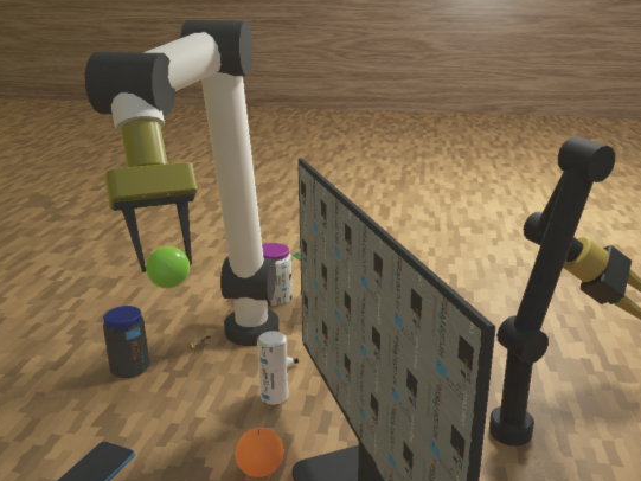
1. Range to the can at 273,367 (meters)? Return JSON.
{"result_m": 1.158}
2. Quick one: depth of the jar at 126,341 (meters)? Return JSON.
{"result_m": 1.249}
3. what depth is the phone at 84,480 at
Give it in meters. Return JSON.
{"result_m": 1.019}
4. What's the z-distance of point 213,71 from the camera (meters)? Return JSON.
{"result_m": 1.065}
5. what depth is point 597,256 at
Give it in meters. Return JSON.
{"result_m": 1.117}
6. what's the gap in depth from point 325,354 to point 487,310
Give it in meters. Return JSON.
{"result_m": 0.471}
